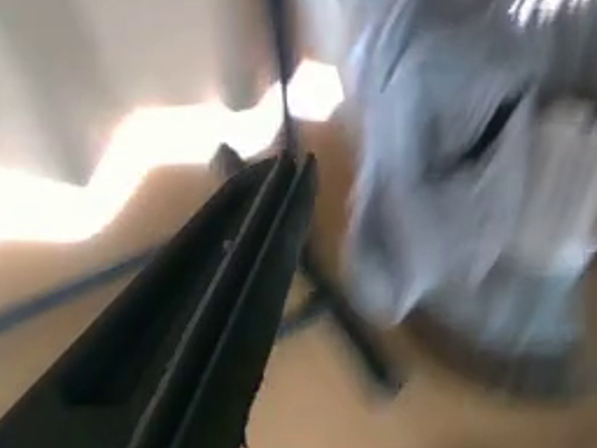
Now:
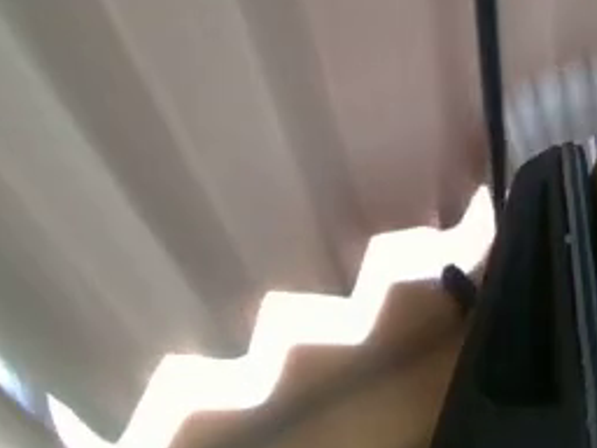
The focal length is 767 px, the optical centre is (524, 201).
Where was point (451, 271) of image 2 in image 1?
[225, 154]
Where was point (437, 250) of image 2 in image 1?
[213, 131]
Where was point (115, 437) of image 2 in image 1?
out of view
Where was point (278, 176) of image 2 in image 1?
out of view
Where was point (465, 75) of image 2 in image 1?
out of view
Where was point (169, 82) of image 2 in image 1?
out of view
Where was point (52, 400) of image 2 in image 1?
out of view
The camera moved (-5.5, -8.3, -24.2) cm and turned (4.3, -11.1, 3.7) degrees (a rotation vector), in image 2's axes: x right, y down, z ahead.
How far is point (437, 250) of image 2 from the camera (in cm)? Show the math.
Match in image 1: (213, 131)
Lens distortion: small
With the camera's turn undone = (213, 131) rotated by (-4.3, 11.1, -3.7) degrees = (374, 206)
Parallax in x = 374 - 437 = -63 px
Pixels from centre = 374 - 524 = -150 px
Depth = (focal length * move right - pixels from centre * move ahead) / parallax = (767 * (-5.5) - (-150) * (-24.2)) / (-63) = (-4218.5 - 3630) / (-63) = -7848.5 / (-63) = 124.6 cm
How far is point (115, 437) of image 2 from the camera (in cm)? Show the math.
Match in image 1: out of view, so can't triangulate
Depth ~ 106.0 cm
